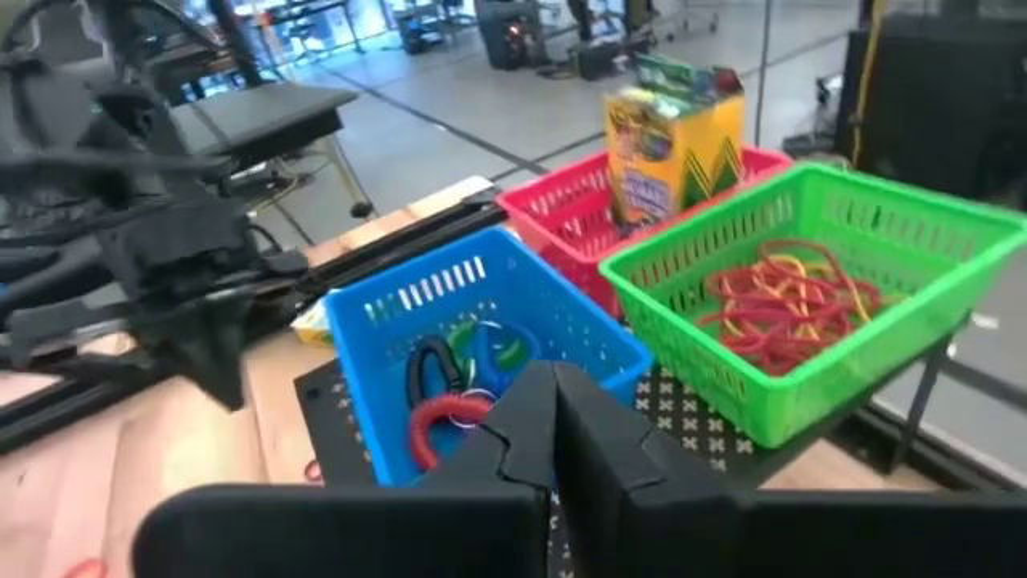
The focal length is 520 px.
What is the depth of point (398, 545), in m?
0.03
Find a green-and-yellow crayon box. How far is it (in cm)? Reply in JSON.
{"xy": [676, 119], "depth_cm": 27.8}
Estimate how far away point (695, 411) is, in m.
0.25
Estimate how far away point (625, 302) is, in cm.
25.6
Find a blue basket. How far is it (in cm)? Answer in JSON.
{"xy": [478, 280], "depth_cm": 32.3}
